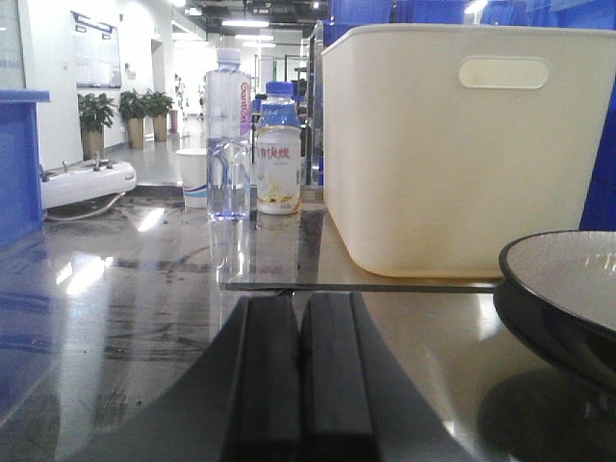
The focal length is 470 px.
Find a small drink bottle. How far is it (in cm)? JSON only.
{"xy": [277, 155], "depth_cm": 64.5}
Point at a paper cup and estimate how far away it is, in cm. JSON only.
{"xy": [194, 177], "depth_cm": 68.7}
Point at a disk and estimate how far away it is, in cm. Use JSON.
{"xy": [568, 279], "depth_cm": 30.9}
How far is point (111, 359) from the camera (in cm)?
30.9
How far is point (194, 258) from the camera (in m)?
0.495
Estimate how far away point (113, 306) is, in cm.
38.2
